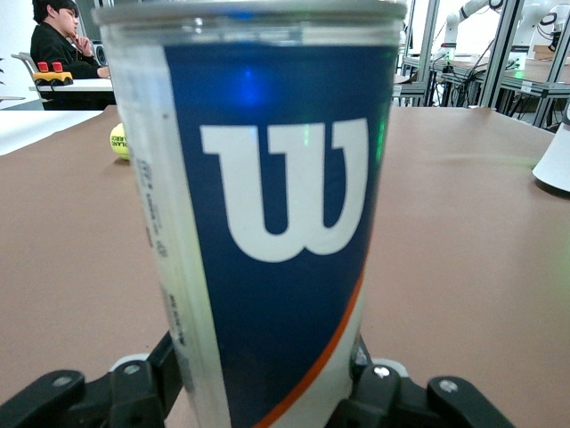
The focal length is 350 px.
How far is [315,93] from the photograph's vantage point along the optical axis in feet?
0.228

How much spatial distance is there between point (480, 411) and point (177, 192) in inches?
3.87

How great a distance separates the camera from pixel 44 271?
33.6cm

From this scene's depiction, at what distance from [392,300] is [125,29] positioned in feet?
0.935

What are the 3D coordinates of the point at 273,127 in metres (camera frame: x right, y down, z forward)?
(-0.003, -0.018, 0.071)

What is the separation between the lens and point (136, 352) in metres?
0.250

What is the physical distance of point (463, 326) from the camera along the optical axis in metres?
0.273

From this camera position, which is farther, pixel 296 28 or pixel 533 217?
pixel 533 217

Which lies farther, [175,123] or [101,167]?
[101,167]

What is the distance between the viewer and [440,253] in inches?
14.31

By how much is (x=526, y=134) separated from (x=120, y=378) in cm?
94.2

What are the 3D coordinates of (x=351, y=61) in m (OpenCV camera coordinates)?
(0.013, -0.031, 0.069)

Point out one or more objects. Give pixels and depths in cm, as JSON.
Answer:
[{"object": "can", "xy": [275, 223], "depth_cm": 7.9}]

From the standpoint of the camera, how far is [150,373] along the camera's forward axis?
0.111 meters

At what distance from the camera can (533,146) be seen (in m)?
0.703

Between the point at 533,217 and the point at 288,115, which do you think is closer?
the point at 288,115

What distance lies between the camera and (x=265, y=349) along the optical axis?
95 millimetres

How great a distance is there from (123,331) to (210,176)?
24.4 cm
